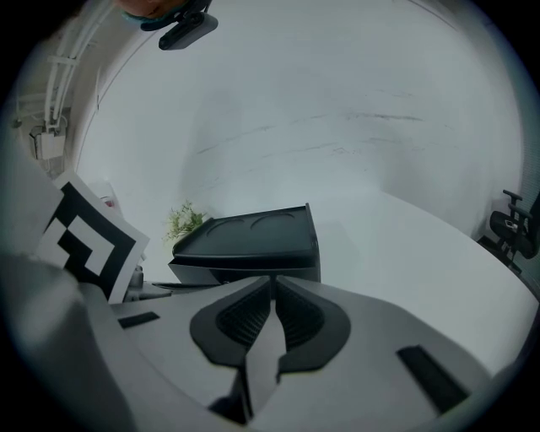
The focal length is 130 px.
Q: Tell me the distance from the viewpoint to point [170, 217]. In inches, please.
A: Around 15.6 inches.
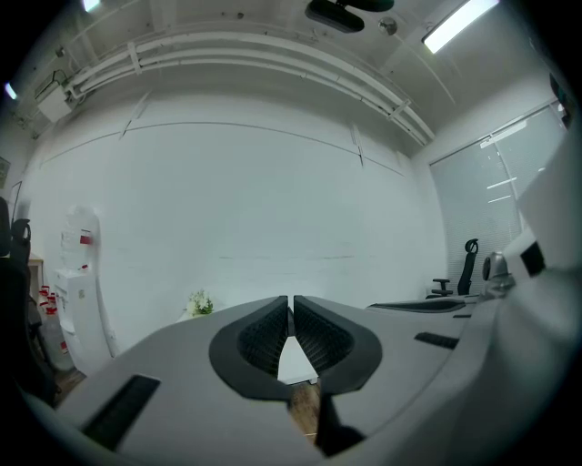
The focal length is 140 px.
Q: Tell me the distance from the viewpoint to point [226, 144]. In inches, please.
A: Around 33.6 inches.
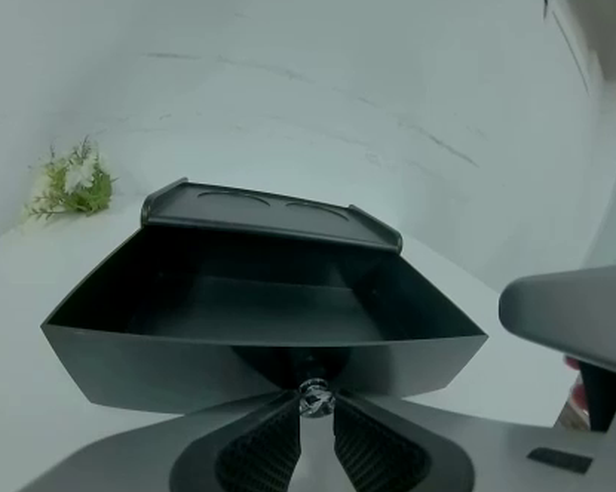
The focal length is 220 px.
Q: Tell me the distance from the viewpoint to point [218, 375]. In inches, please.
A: Around 3.6 inches.
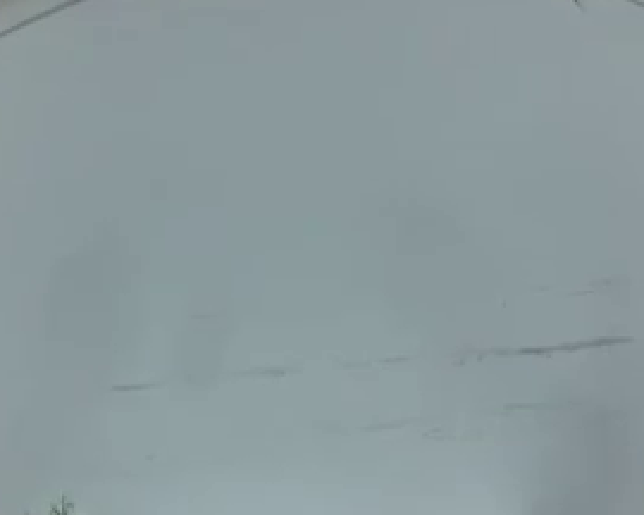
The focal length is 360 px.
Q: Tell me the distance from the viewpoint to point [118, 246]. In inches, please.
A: Around 23.0 inches.
